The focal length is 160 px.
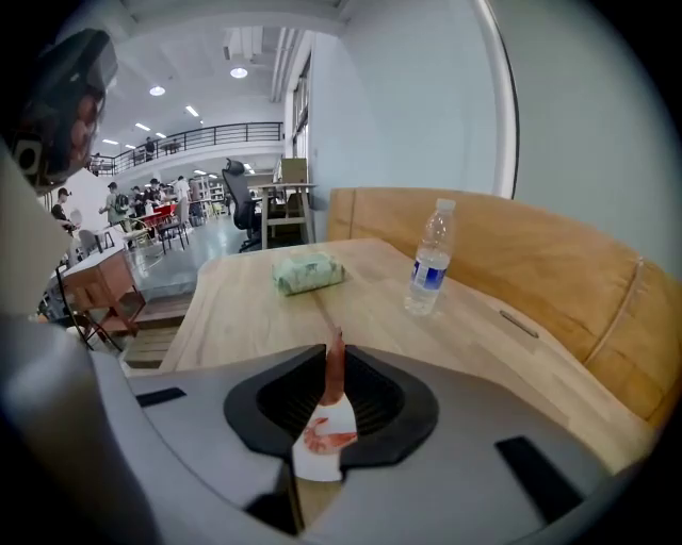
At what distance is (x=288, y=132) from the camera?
4196 millimetres

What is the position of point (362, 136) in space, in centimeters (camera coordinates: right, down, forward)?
(15.6, -88.3, 88.8)

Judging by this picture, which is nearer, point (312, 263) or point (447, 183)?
point (312, 263)

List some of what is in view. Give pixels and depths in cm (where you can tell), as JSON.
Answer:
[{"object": "plate", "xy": [317, 464]}, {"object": "shrimp", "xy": [335, 376], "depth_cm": 9.7}]

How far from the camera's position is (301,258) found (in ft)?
1.31

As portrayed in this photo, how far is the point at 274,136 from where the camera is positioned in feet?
15.49

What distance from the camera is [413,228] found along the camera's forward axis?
62.5 cm

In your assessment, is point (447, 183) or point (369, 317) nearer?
point (369, 317)

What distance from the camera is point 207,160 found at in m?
4.32

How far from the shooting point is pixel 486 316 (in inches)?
11.47

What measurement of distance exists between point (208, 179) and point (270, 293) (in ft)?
20.68

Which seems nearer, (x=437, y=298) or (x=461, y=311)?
(x=461, y=311)

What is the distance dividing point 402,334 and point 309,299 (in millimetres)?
209

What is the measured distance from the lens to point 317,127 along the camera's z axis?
1.62 m

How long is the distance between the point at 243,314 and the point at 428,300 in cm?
38.0

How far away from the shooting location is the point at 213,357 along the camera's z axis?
0.20 meters

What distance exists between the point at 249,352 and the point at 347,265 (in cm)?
38.3

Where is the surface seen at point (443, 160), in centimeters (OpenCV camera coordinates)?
(39.5, -41.3, 47.7)
